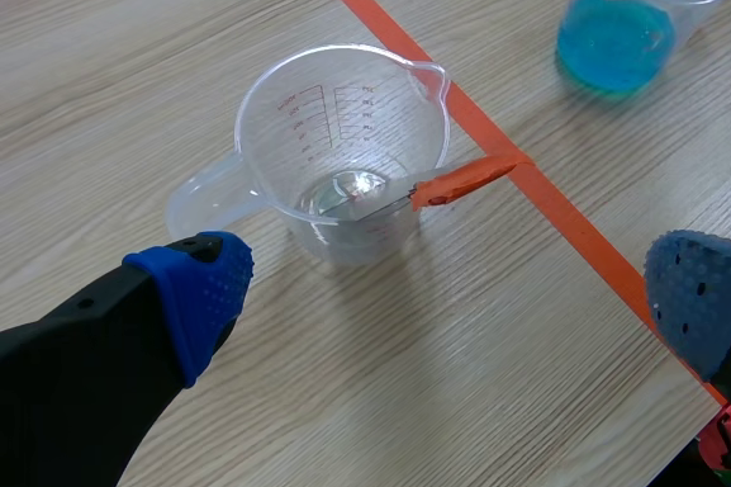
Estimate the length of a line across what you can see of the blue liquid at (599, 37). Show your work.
Physical span ≈ 7.1 cm
Edges: (561, 25), (667, 60)
Span in pixels = √((667 − 561)² + (60 − 25)²) = 112 px
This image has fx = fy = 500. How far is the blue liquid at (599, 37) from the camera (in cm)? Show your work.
Distance = focal length × physical span ÷ span in pixels = 500 × 7.1 ÷ 112 = 31.7 cm
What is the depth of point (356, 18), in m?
0.364
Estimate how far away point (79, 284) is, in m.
0.274
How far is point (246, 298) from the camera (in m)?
0.274
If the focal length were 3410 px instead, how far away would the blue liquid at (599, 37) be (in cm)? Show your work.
Distance = focal length × physical span ÷ span in pixels = 3410 × 7.1 ÷ 112 = 216.2 cm
